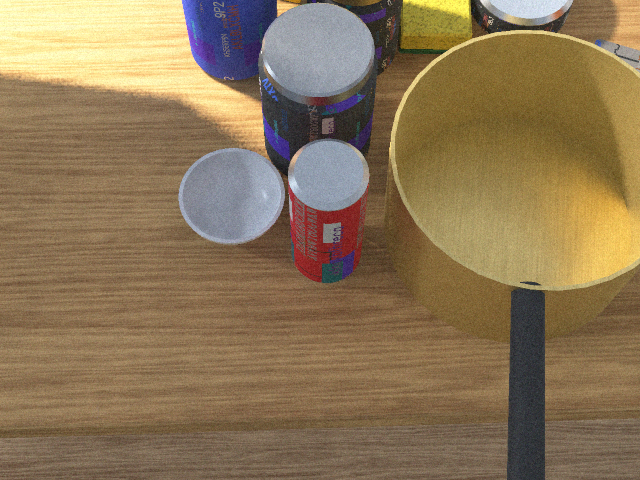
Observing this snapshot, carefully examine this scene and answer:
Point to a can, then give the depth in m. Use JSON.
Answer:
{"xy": [327, 209], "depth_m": 0.643}

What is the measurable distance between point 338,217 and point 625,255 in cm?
25.1

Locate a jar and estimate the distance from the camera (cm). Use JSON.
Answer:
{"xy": [316, 80], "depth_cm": 68.3}

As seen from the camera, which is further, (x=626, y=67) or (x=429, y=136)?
(x=429, y=136)

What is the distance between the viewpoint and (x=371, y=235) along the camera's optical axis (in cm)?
78.0

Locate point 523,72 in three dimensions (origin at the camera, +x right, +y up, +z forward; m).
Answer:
(0.154, 0.127, 0.761)

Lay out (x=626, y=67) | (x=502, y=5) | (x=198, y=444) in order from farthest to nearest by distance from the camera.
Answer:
(x=198, y=444)
(x=502, y=5)
(x=626, y=67)

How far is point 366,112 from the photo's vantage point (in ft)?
2.386

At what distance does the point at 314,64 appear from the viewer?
2.257 ft

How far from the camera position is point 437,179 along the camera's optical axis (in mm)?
795

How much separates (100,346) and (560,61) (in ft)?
1.307

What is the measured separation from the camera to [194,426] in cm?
72.8

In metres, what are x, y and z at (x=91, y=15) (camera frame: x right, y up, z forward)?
(-0.196, 0.192, 0.862)

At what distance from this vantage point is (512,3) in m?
0.827

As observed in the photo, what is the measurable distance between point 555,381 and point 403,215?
0.575 feet

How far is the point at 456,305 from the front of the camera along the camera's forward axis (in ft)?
2.328

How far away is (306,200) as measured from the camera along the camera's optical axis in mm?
645

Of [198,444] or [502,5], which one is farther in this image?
[198,444]

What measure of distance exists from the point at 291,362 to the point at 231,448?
35.34 inches
